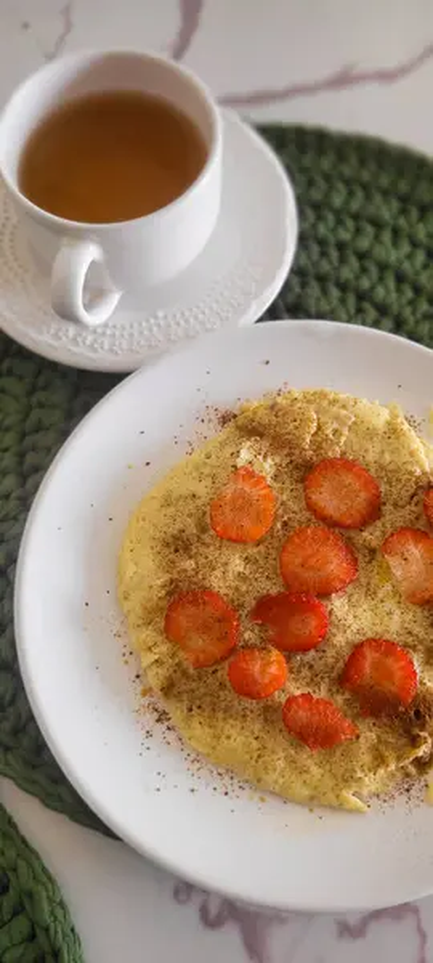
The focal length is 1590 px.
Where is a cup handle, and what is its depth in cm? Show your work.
Location: (76, 284)
Edges: (69, 241), (90, 326)
Size in the image = sqrt((90 - 69)**2 + (326 - 241)**2) = 88 px
Real size ~ 3.3 cm
Depth = focal length * real size / size in the image = 1590 * 3.3 / 88 = 59.6 cm
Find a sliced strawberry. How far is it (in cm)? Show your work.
Location: (202, 626)
Edges: (178, 596), (225, 657)
Size in the image = sqrt((225 - 178)**2 + (657 - 596)**2) = 77 px
Real size ~ 2.9 cm
Depth = focal length * real size / size in the image = 1590 * 2.9 / 77 = 59.9 cm
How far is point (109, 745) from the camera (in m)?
0.58
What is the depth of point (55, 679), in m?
0.59
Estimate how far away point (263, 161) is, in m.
0.67
